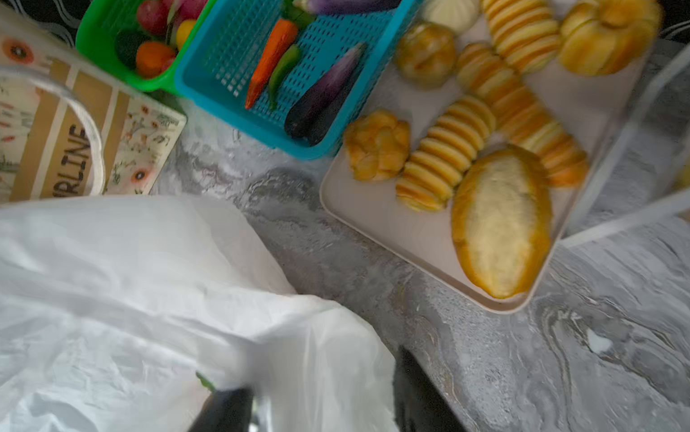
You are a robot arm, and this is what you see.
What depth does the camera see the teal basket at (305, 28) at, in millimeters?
478
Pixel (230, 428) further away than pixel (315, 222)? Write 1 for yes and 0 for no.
0
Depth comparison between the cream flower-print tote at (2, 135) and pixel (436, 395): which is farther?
cream flower-print tote at (2, 135)
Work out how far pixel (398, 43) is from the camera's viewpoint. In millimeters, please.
393
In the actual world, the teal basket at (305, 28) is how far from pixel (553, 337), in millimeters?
514
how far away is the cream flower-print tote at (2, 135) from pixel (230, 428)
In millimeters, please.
469
